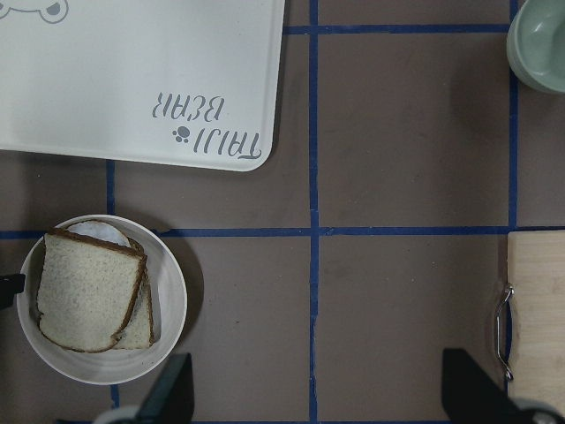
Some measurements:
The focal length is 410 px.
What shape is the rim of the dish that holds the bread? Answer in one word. Round
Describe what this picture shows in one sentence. A view from above of a brown surface with a grid of blue lines, holding a white bowl with bread slices, a white tray, part of a green bowl and part of a wooden board with a metal handle.
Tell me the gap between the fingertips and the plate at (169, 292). 364 mm
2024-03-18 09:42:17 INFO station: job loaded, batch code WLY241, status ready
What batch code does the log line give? The batch code in the log line is WLY241.
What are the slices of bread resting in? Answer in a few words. In a white bowl
